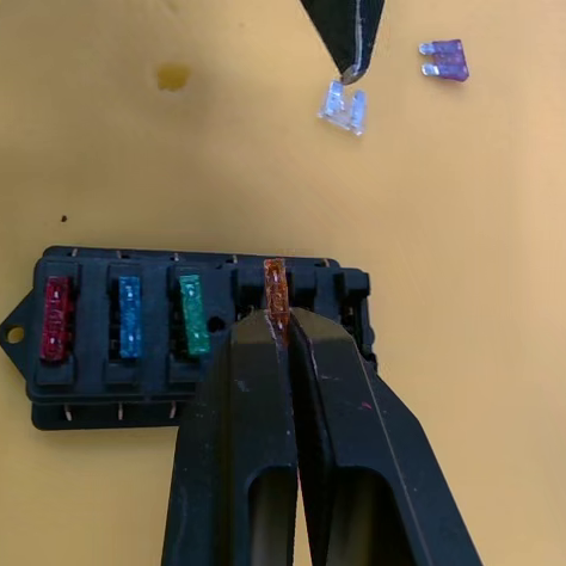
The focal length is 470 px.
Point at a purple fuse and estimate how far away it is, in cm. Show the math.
Location: (445, 59)
Edges: (422, 63), (465, 60)
Span in pixels = sqrt((465 - 422)**2 + (63 - 60)**2) = 43 px
Real span ~ 1.9 cm
Depth = focal length * real span / span in pixels = 470 * 1.9 / 43 = 20.8 cm
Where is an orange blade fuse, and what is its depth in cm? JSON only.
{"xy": [275, 283], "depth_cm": 10.6}
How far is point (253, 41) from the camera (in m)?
0.173
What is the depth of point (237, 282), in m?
0.125
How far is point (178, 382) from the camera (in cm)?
11.6
